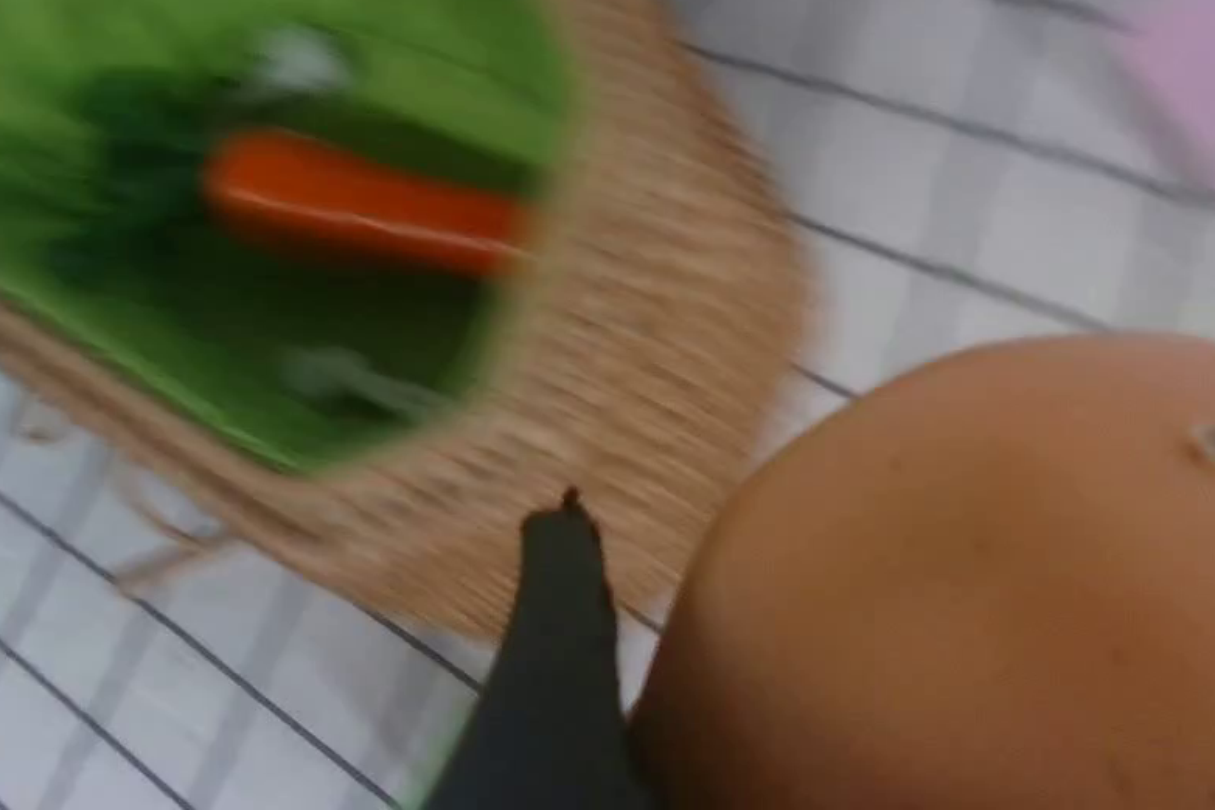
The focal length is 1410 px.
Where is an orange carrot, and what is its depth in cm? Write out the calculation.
Pixel: (297, 193)
Edges: (354, 257), (372, 162)
Span in pixels = sqrt((372 - 354)^2 + (257 - 162)^2) = 97 px
Actual span: about 3.1 cm
Depth = focal length * actual span / span in pixels = 1410 * 3.1 / 97 = 45.1 cm
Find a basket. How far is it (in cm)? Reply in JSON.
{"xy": [616, 408], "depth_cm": 34.8}
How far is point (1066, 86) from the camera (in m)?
0.382
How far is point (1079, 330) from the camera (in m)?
0.363
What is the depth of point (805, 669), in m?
0.083
